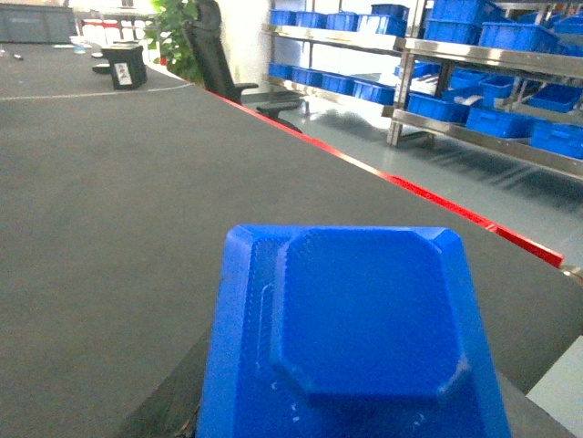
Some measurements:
Query: Order the dark belt at (110, 210) and pixel (281, 141) by distance to the camera: which is closest?
Result: the dark belt at (110, 210)
Query: For pixel (433, 272) and pixel (40, 325), which is farther from the camera?
Result: pixel (40, 325)
Query: What is the depth value of pixel (548, 336)? Roughly is fine.
Result: about 400 millimeters
Query: Estimate how far from the lens pixel (486, 257) is. Roughly is fine.
Result: about 502 millimeters
Query: Need depth of pixel (210, 101) from the camera. Roughly is fine.
Result: about 1200 millimeters
Query: What's the camera depth reading for pixel (33, 224)? Roughly is fine.
Result: about 519 millimeters
Query: need distance the dark belt at (110, 210) to pixel (281, 141)
Roughly is fine.
Result: about 453 millimeters
